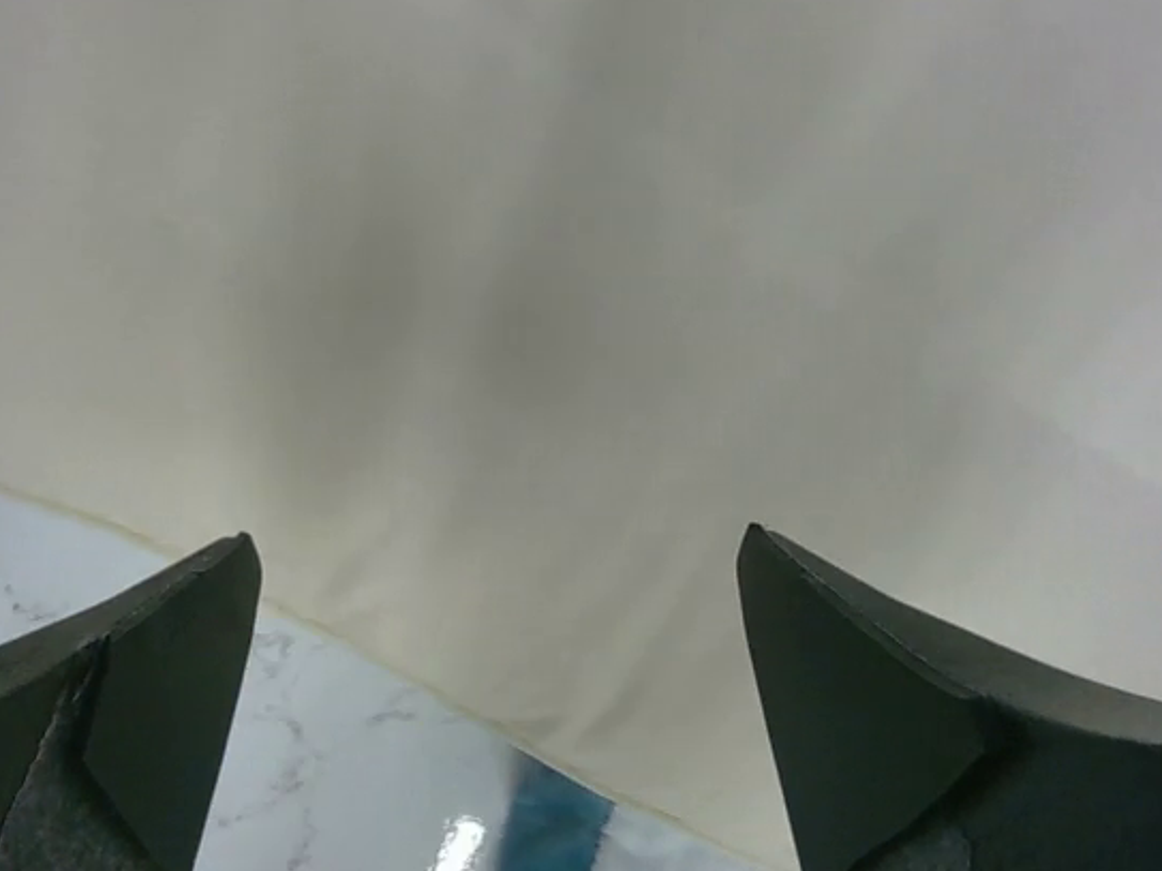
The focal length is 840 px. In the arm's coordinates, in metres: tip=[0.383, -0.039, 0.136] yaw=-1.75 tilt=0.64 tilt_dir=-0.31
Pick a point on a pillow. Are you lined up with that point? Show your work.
Pillow: pixel (514, 255)
Going straight down, the gripper lands at: (463, 415)
Gap right in the picture: about 0.016 m
Gap up in the picture: about 0.050 m
Picture right, in the arm's axes = (cos(yaw), sin(yaw)) = (cos(-1.75), sin(-1.75)) = (-0.178, -0.984)
Picture up, in the arm's axes = (-sin(yaw), cos(yaw)) = (0.984, -0.178)
Move = gap right * picture right + gap up * picture up = 0.016 * (-0.178, -0.984) + 0.050 * (0.984, -0.178) = (0.046, -0.025) m
Target = tip + move = (0.383, -0.039) + (0.046, -0.025) = (0.429, -0.064) m
Distance to move = sqrt(0.046^2 + (-0.025)^2) = 0.052 m
Lined up (within 0.02 m)? 0.052 >= 0.02, so no
